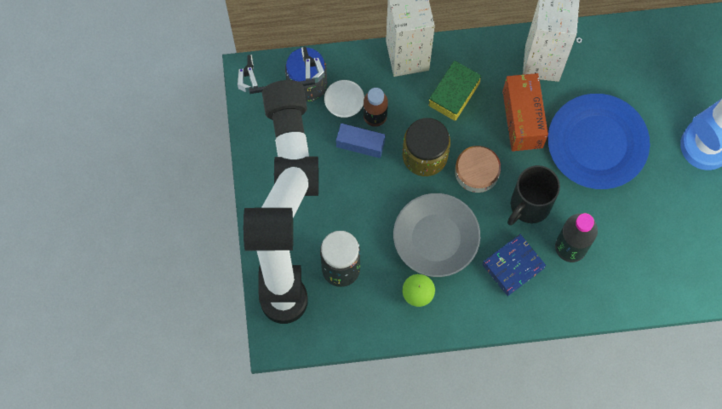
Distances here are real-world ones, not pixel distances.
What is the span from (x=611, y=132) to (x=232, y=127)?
0.73m

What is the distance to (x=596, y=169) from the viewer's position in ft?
8.35

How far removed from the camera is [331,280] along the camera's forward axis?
2.45 metres

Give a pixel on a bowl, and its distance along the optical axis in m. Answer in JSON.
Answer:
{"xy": [344, 98], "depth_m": 2.589}

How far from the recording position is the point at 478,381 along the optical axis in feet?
10.72

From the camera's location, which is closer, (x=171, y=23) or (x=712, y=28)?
(x=712, y=28)

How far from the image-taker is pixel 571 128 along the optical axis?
2.57 m

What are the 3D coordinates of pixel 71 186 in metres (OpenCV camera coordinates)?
(-0.740, -0.047, 3.417)

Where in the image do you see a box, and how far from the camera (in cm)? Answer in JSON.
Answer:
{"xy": [551, 38], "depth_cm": 242.5}

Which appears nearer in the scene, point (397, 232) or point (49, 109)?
point (397, 232)

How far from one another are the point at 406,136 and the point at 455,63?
0.21 meters

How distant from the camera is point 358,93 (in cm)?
258.3

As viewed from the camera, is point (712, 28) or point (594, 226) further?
point (712, 28)

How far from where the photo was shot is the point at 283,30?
11.093 ft

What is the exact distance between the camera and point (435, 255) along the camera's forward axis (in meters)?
2.50

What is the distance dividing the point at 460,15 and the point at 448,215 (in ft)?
3.41

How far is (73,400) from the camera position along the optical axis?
10.673 feet

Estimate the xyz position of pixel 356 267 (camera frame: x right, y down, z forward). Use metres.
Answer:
(-0.008, 0.114, 2.400)

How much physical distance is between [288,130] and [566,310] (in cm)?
63.7
